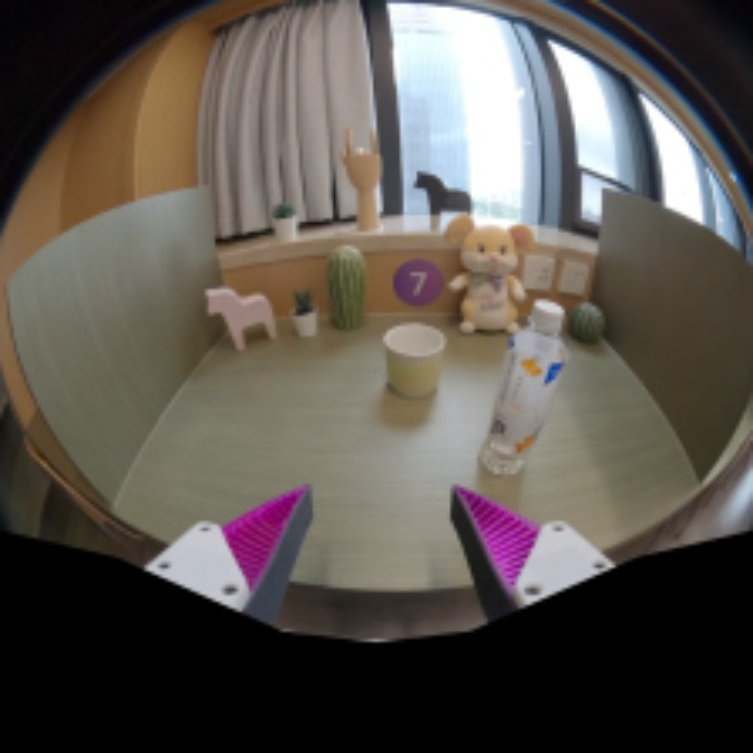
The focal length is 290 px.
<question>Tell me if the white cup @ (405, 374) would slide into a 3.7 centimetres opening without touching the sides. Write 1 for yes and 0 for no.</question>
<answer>0</answer>
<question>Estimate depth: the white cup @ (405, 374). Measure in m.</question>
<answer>It's roughly 0.435 metres from the lens.</answer>
